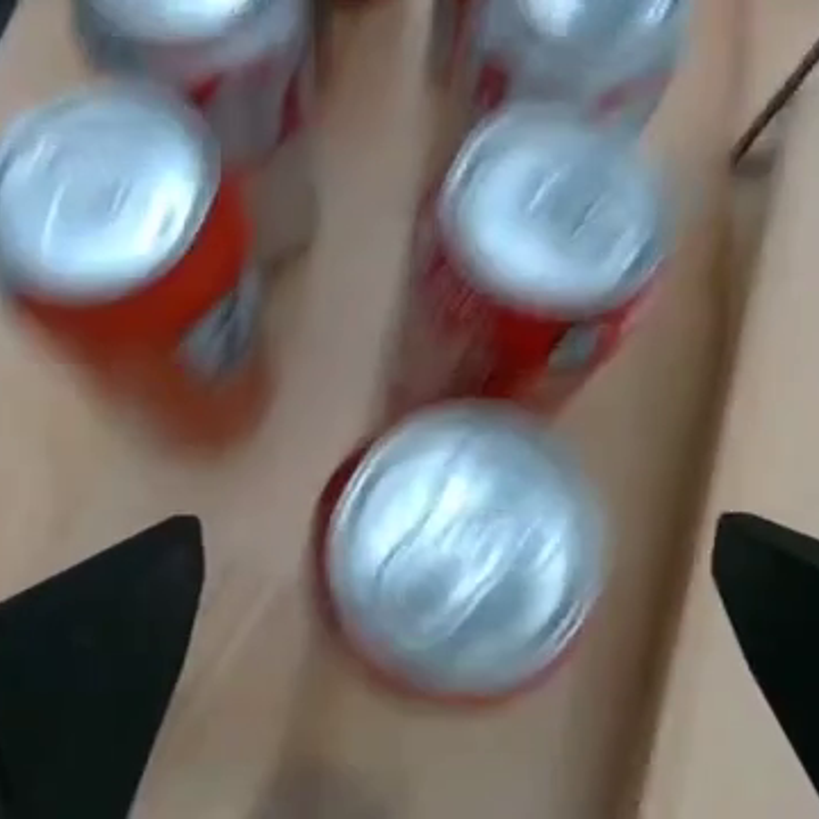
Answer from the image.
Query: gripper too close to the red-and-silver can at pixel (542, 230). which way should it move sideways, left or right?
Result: left
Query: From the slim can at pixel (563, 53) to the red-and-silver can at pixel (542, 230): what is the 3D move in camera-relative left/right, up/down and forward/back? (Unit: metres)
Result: left: 0.011 meters, then down: 0.054 meters, then back: 0.024 meters
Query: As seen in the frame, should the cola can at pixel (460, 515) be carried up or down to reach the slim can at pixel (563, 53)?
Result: up
